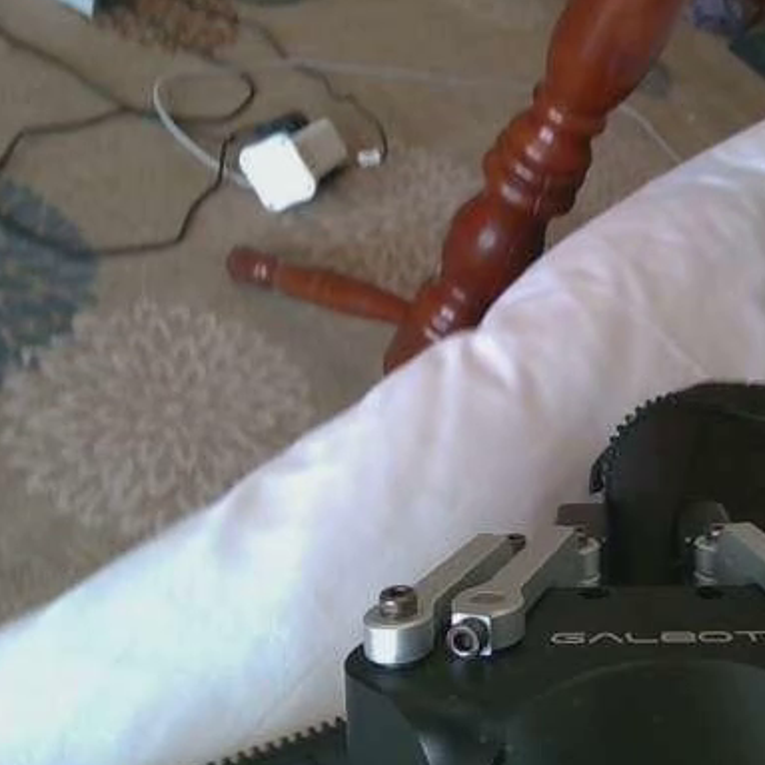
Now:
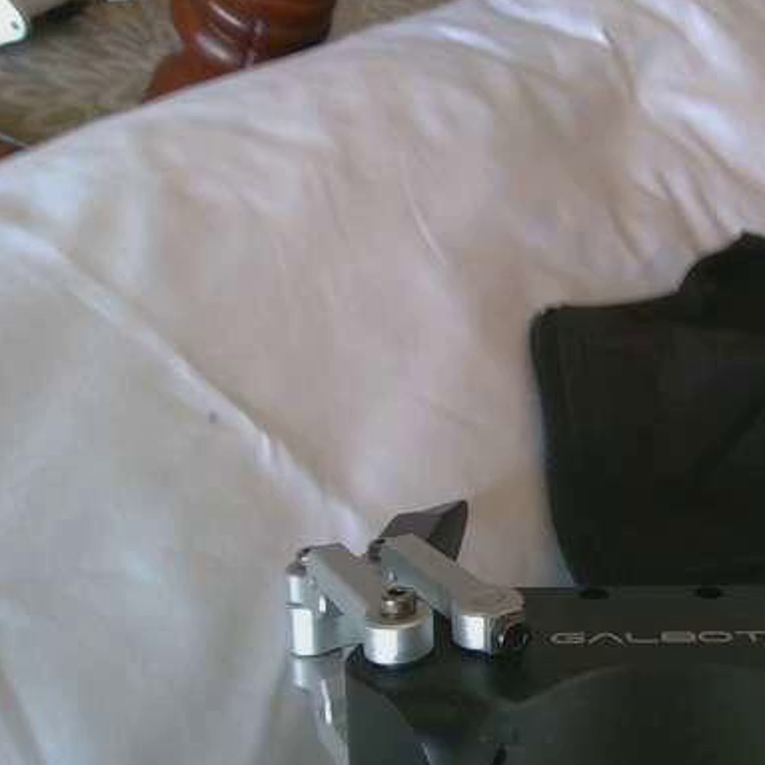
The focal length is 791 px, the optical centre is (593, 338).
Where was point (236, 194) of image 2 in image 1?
[661, 268]
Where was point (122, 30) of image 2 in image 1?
[365, 186]
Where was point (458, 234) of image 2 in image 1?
[757, 290]
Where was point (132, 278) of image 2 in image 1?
[640, 305]
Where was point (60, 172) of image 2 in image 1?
[590, 259]
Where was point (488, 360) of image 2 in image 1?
out of view
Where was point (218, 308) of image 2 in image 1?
[674, 320]
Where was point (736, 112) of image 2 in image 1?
out of view
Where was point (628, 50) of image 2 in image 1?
out of view
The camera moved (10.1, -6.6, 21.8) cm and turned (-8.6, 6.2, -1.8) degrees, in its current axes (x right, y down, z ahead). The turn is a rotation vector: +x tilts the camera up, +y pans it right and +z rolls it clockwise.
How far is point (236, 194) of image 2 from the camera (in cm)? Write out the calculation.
In image 1: (661, 268)
Lens distortion: small
Without the rotation = (661, 268) rotated by (8.6, -6.2, 1.8) degrees = (580, 147)
Disparity in x = 580 - 236 = 344 px
Pixels from centre = 580 - 593 = -13 px
Depth = (focal length * move right - pixels from centre * move ahead) / disparity = (791 * 10.1 - (-13) * 21.8) / 344 = (7989.1 - (-283.4)) / 344 = 8272.5 / 344 = 24.0 cm
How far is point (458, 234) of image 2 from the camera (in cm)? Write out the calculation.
In image 1: (757, 290)
Lens distortion: small
Without the rotation = (757, 290) rotated by (8.6, -6.2, 1.8) degrees = (675, 174)
Disparity in x = 675 - 458 = 217 px
Pixels from centre = 675 - 593 = 82 px
Depth = (focal length * move right - pixels from centre * move ahead) / disparity = (791 * 10.1 - 82 * 21.8) / 217 = (7989.1 - 1787.6) / 217 = 6201.5 / 217 = 28.6 cm
